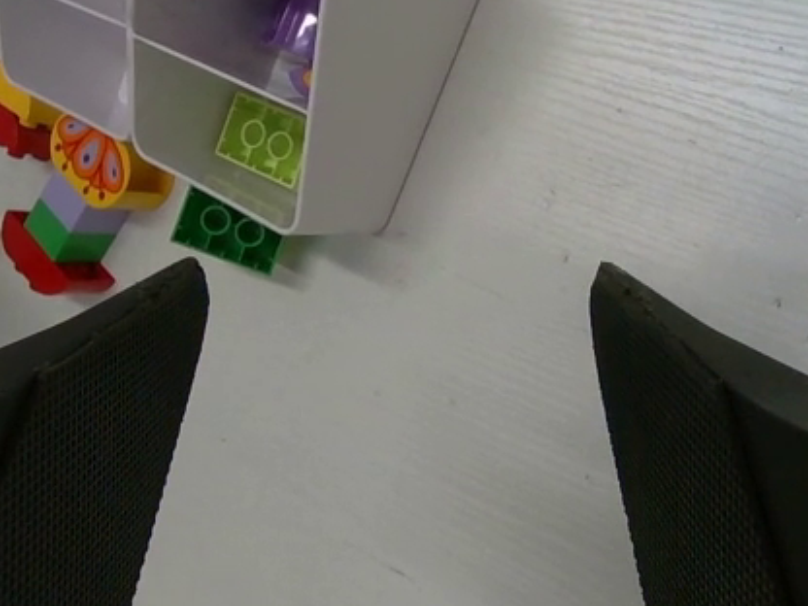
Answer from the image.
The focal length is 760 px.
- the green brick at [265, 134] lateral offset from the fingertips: 2.8 inches left.
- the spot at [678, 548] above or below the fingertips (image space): Below.
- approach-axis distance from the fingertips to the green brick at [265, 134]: 6.4 inches.
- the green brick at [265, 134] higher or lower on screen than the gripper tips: Higher.
